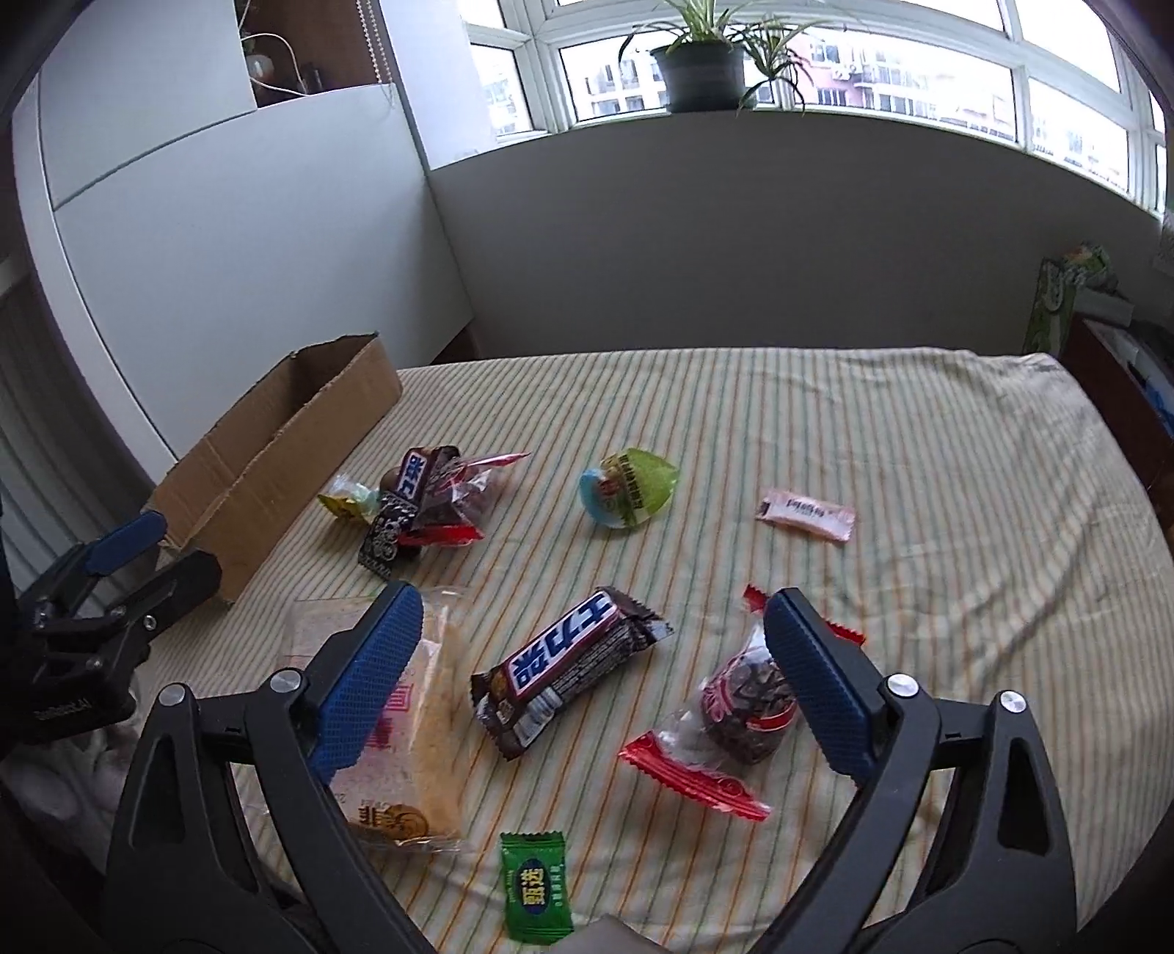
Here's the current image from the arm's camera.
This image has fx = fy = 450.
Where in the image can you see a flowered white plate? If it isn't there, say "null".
null
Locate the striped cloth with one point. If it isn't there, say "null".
916,456
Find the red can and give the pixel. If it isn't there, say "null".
null
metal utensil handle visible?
nope
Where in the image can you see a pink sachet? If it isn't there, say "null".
807,514
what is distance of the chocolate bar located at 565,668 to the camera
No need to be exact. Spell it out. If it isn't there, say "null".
one hundred fifty-nine millimetres
